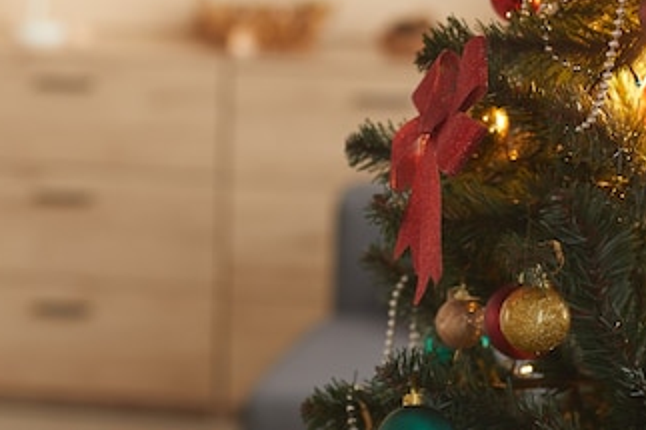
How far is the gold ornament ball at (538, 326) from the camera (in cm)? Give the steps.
Endpoints: (532, 286), (532, 358)
Actual size ~ 4.5 cm
Apparent size = 358 - 286 = 72 px
Focal length ~ 2820 px
Distance from the camera = focal length * actual size / apparent size = 2820 * 4.5 / 72 = 176.2 cm
